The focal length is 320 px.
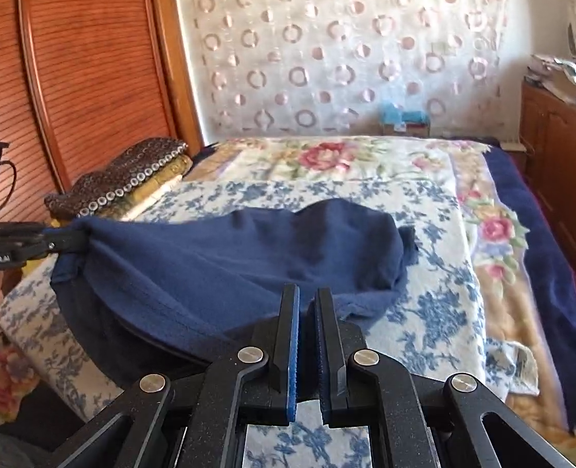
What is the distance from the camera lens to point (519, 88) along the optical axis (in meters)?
1.53

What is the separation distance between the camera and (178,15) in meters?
1.94

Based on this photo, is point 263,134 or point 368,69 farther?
point 263,134

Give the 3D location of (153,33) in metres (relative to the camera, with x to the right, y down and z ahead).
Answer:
(-0.655, -0.931, 1.183)

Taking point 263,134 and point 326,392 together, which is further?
point 263,134

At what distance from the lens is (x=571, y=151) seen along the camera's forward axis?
1035 mm

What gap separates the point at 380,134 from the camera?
6.779ft

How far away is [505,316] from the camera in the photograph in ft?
1.67

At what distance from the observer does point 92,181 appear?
560 mm

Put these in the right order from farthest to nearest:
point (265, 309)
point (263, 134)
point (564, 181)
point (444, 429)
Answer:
point (263, 134)
point (564, 181)
point (265, 309)
point (444, 429)

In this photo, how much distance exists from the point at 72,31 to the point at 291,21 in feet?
4.87

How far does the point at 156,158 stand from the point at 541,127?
1.99m

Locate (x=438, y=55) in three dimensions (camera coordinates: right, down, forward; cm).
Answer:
(95.5, -113.2, 162.6)

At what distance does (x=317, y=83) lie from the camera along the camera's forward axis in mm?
2008

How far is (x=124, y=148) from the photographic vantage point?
1168 millimetres

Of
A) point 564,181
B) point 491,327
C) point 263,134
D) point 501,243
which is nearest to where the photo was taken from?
point 491,327

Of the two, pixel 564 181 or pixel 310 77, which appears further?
pixel 310 77

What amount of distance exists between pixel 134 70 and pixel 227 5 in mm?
1178

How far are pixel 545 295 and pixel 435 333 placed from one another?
493 mm

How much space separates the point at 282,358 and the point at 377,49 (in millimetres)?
2158

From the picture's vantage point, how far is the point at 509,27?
132.6 centimetres

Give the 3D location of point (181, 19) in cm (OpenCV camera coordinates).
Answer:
(-86.4, -165.0, 196.2)

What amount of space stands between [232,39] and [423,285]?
2.29 meters
